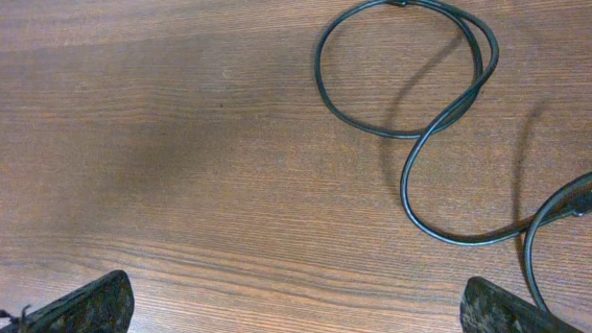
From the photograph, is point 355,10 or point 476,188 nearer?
point 476,188

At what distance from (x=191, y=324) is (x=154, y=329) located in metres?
0.040

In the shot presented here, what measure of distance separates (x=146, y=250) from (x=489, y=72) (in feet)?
1.199

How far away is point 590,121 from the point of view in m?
0.276

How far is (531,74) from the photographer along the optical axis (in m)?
0.295

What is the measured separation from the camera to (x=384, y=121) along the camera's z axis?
1.039 feet

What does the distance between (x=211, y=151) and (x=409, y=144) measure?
0.643 feet

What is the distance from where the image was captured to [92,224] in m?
0.366

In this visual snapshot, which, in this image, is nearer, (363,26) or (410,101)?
(410,101)

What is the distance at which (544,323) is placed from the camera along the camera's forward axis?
6.6cm

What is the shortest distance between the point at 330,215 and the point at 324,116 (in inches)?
3.81

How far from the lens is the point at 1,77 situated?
17.94 inches

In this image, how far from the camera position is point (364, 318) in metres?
0.280

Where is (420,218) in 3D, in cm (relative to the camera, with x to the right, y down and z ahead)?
(10.6, 4.5, 28.8)

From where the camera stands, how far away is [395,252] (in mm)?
287

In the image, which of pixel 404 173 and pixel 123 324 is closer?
pixel 123 324

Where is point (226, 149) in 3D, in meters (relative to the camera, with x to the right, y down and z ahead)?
(-0.071, -0.017, 0.349)
